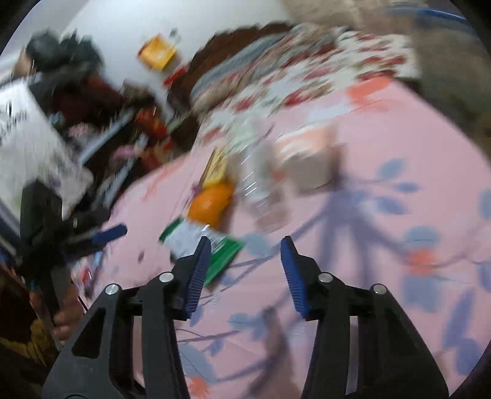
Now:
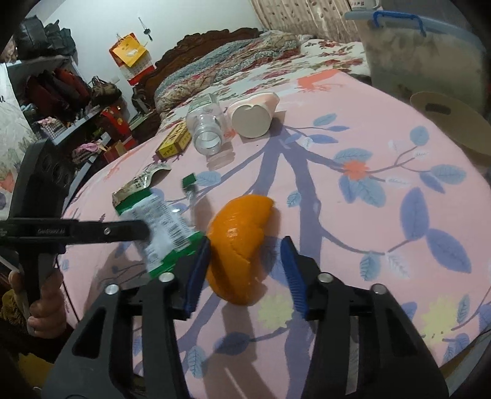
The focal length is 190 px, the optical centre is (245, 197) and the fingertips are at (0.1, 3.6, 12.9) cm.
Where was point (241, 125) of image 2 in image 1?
[297, 176]
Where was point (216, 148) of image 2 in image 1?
[267, 200]
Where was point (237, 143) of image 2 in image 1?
[292, 193]
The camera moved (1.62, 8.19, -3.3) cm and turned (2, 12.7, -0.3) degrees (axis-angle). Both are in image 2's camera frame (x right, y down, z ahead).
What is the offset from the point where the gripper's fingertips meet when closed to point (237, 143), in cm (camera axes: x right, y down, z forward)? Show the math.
Same point in image 1: (292, 193)
Lens distortion: small
Without the rotation = (292, 193) rotated by (-2, -12.7, 0.3) degrees = (249, 200)
Disparity in y = 200 - 143 = 57 px
Pixels from centre = 200 - 197 = 3 px
Depth = (focal length · move down - pixels from centre · move ahead) / disparity = (190 · 8.19 - 3 · (-3.3)) / 57 = (1556.1 - (-9.9)) / 57 = 1566 / 57 = 27.5 cm
Right of the camera ≈ -1.1 cm
Down from the camera ≈ -8.1 cm
Offset = (right, down, depth) - fingertips = (-1.1, -8.1, 27.5) - (0.1, 3.6, 12.9) = (-1.2, -11.7, 14.6) cm
Would closing now pinch that exact spot? no
